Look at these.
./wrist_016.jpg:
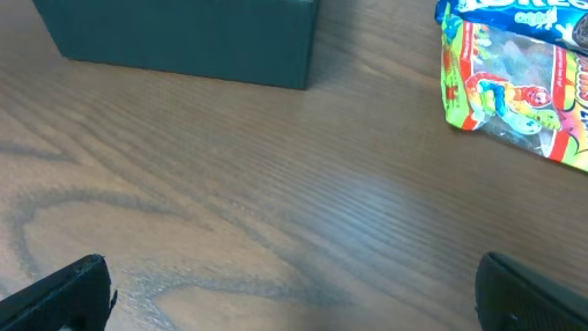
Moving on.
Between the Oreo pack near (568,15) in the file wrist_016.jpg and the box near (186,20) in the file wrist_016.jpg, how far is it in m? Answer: 0.306
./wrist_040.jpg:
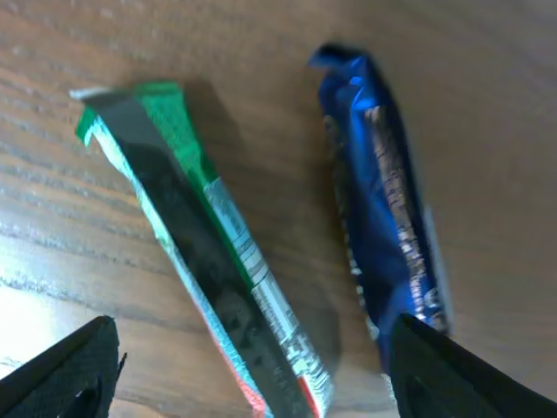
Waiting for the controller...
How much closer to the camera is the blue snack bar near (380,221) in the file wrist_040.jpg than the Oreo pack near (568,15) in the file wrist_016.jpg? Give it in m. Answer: 0.178
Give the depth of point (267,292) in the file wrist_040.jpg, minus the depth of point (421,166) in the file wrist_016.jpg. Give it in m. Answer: -0.139
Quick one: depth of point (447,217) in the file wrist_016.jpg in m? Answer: 0.237
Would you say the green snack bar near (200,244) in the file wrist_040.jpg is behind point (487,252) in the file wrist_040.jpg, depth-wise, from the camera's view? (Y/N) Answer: N
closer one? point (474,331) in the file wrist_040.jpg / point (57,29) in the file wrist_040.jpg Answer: point (57,29) in the file wrist_040.jpg
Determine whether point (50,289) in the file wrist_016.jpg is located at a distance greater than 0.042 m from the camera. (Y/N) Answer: Y
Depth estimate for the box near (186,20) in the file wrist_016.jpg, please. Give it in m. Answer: 0.250
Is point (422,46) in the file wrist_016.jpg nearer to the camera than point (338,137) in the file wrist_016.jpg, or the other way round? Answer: point (338,137) in the file wrist_016.jpg
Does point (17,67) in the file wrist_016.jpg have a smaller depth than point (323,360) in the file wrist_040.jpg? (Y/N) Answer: N
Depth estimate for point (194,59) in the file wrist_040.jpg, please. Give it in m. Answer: 0.126
